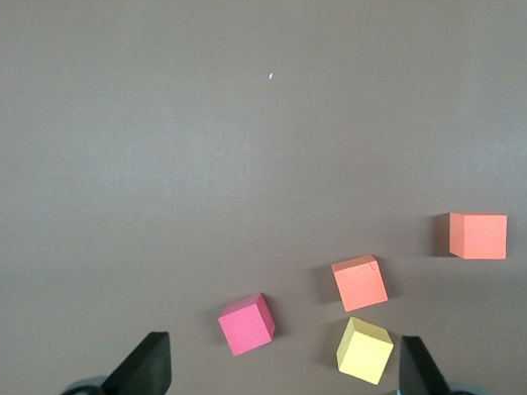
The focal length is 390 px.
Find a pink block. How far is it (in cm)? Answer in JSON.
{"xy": [247, 322], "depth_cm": 55.5}
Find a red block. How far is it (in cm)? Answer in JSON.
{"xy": [479, 234], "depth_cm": 54.5}
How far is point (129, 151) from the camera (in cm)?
60.1
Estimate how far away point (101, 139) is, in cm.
60.0
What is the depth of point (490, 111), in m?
0.597
